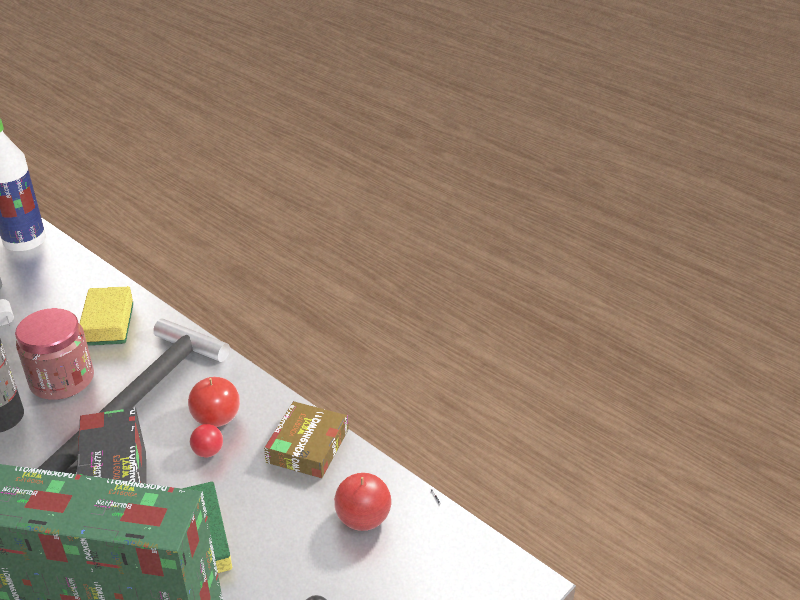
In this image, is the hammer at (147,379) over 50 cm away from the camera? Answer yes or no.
Yes.
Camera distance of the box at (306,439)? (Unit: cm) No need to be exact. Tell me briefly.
Its depth is about 117 cm.
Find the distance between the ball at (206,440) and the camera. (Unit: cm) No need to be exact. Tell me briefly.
Roughly 115 cm from the viewpoint.
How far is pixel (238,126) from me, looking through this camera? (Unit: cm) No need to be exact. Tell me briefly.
Close to 329 cm.
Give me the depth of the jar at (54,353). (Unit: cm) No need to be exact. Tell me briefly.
121 cm from the camera.
